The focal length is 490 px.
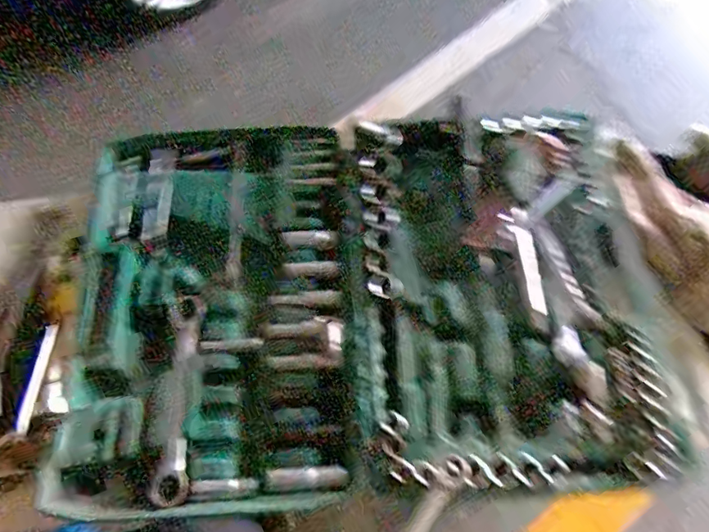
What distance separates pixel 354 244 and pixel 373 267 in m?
0.038

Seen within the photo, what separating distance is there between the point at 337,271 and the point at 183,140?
0.787 feet

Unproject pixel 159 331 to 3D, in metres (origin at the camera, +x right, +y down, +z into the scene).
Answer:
(-0.211, 0.070, 0.531)

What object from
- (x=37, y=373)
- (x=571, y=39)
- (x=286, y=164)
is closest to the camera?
(x=37, y=373)

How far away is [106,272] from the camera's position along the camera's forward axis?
0.545m

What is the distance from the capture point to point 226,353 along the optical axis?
522mm

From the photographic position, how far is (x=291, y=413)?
499mm

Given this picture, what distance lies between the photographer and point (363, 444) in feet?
1.593

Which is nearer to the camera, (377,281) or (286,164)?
(377,281)

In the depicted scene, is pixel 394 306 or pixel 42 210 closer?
pixel 394 306

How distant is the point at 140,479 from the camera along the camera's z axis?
0.478 m

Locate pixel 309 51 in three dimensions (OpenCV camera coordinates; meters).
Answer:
(-0.085, -0.401, 0.915)

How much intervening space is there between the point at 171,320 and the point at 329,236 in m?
0.197

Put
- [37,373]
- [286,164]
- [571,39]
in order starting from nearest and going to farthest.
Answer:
[37,373] < [286,164] < [571,39]

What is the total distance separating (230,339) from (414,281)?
0.682 ft

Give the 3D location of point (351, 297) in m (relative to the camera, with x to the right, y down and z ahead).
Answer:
(-0.003, 0.034, 0.525)

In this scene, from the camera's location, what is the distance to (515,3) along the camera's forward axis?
1.574 meters

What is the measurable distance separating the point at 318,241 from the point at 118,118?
0.240 meters

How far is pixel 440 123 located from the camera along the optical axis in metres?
0.579

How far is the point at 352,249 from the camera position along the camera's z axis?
55.0 cm

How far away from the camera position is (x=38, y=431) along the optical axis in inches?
18.63

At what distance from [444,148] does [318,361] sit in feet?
0.925

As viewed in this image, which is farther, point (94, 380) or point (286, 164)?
point (286, 164)
